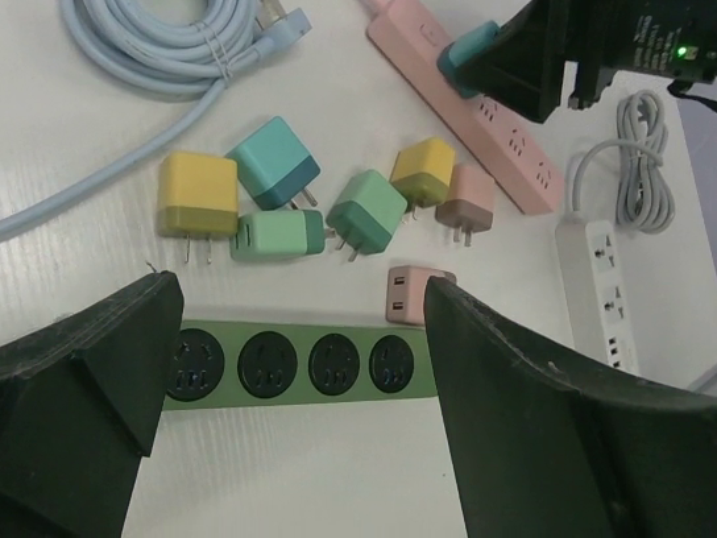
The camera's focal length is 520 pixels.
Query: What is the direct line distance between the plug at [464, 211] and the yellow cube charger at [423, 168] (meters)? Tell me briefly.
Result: It's about 0.059 metres.
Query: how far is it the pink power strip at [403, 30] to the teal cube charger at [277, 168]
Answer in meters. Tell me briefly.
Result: Roughly 0.157 metres.
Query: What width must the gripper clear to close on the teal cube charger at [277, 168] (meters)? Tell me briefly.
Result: My estimate is 0.045 metres.
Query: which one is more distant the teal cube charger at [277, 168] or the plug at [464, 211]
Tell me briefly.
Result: I think the plug.
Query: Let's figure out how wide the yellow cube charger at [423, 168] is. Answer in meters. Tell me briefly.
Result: About 0.043 metres, judging by the image.
